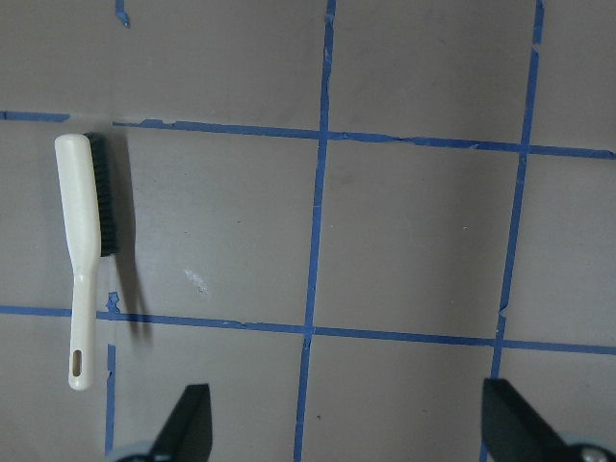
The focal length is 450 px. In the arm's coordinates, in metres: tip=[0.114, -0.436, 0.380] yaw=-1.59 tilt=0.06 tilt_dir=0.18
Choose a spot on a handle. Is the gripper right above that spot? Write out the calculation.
Handle: pixel (84, 291)
Where the gripper would land: (325, 261)
Error right in the image ≈ -0.268 m
Error up in the image ≈ -0.019 m
Image right, in the arm's axes = (cos(yaw), sin(yaw)) = (cos(-1.59), sin(-1.59)) = (-0.019, -1.000)
Image up, in the arm's axes = (-sin(yaw), cos(yaw)) = (1.000, -0.019)
Move = error right × image right + error up × image up = -0.268 × (-0.019, -1.000) + (-0.019) × (1.000, -0.019) = (-0.014, 0.268) m
Goal = tip + move = (0.114, -0.436) + (-0.014, 0.268) = (0.100, -0.168) m
Length of the move = √((-0.014)² + 0.268²) = 0.268 m
Lined up (within 0.02 m)? 0.268 ≥ 0.02, so no
